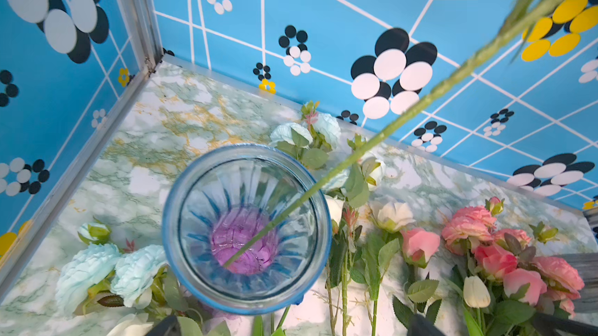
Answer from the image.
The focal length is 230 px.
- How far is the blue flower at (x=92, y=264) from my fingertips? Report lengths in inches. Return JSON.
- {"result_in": 10.0}
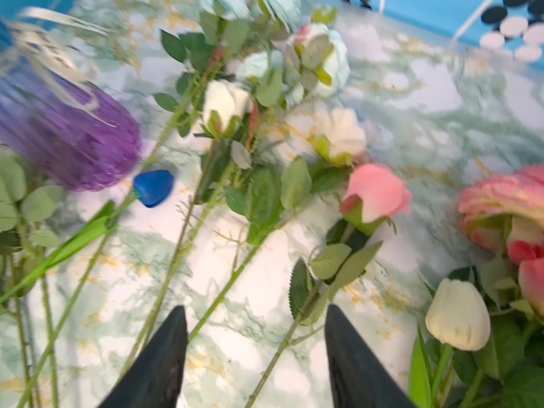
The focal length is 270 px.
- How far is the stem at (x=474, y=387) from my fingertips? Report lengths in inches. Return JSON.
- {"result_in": 9.0}
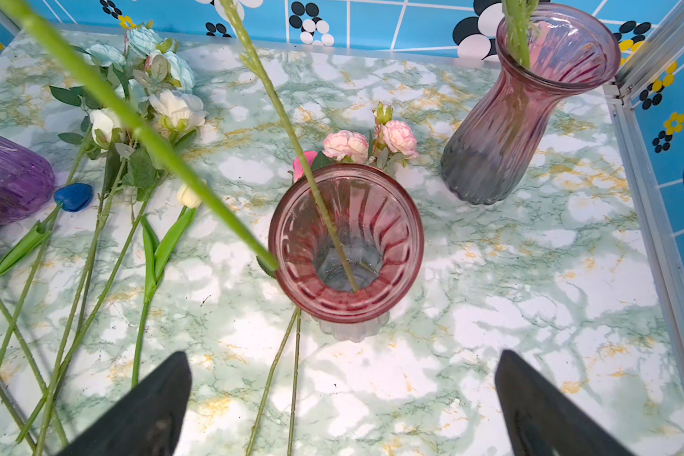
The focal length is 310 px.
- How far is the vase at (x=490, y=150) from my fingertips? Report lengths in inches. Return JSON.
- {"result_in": 13.0}
